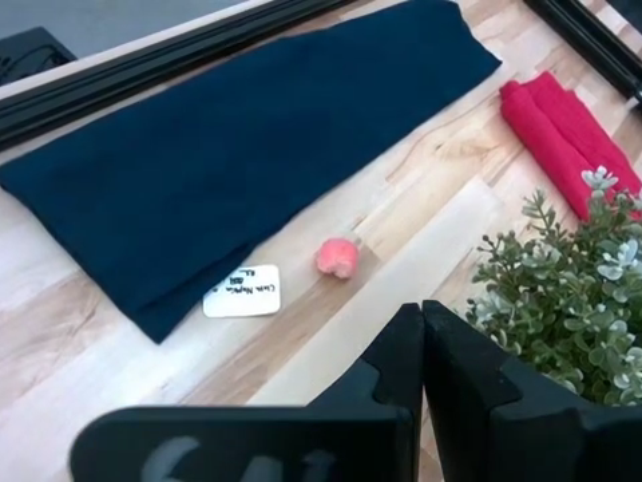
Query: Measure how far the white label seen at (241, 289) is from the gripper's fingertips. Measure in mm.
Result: roughly 211 millimetres
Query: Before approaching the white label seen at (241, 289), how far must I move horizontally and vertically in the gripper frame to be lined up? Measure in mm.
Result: 104 millimetres to the left and 73 millimetres down
